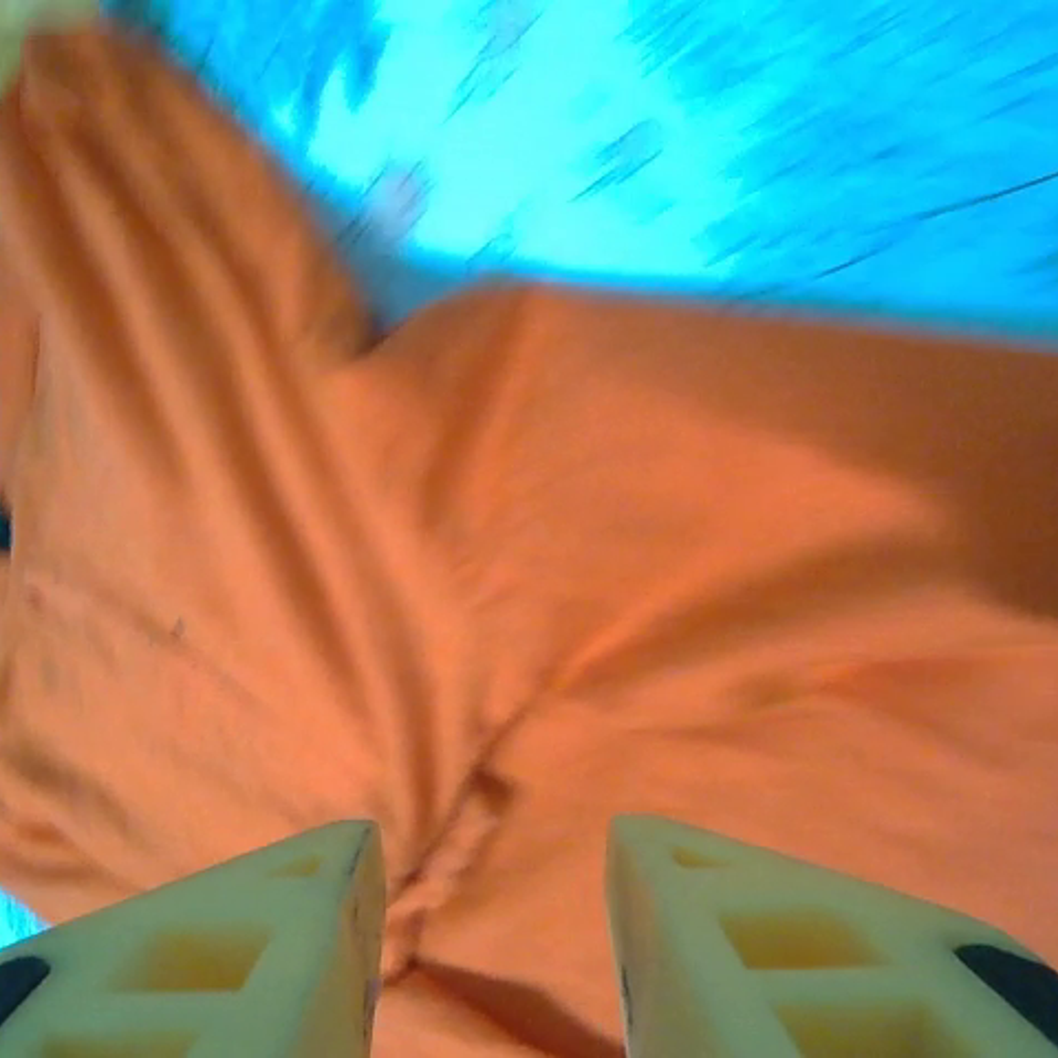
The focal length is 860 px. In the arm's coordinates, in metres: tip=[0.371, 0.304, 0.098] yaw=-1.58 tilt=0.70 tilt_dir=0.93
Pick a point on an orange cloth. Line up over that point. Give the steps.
Orange cloth: at (655, 554)
Spot straight below the gripper: (733, 698)
Offset right in the image ≈ -0.016 m
Offset up in the image ≈ 0.027 m
Image right, in the arm's axes = (cos(yaw), sin(yaw)) = (cos(-1.58), sin(-1.58)) = (-0.009, -1.000)
Image up, in the arm's axes = (-sin(yaw), cos(yaw)) = (1.000, -0.009)
Move = offset right * image right + offset up * image up = -0.016 * (-0.009, -1.000) + 0.027 * (1.000, -0.009) = (0.027, 0.016) m
New position = tip + move = (0.371, 0.304) + (0.027, 0.016) = (0.398, 0.320) m
Length of the move = sqrt(0.027^2 + 0.016^2) = 0.031 m
Lined up already (within 0.02 m)? 0.031 >= 0.02, so no
